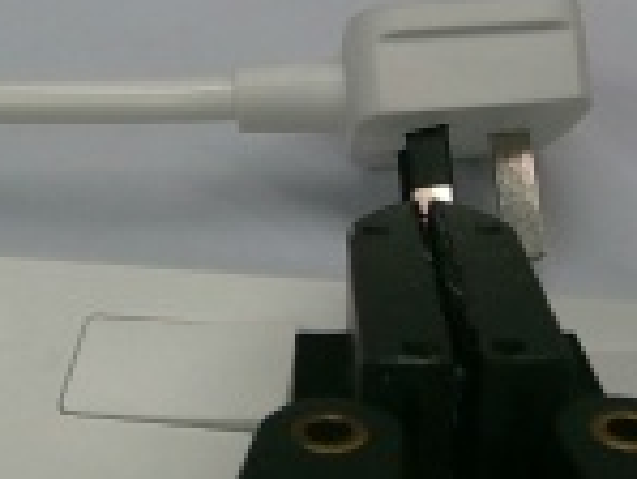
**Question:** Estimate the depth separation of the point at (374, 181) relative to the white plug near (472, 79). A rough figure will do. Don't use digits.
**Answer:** thirty-one millimetres

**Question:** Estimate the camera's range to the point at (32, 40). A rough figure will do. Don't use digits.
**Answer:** one hundred ninety-one millimetres

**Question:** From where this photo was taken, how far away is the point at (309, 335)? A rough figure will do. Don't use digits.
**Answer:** ninety-eight millimetres

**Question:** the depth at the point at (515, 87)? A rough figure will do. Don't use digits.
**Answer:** one hundred thirty millimetres

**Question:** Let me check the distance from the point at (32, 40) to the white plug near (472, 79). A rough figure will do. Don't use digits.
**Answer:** one hundred two millimetres

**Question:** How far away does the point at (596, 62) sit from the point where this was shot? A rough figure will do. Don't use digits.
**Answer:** one hundred seventy-six millimetres

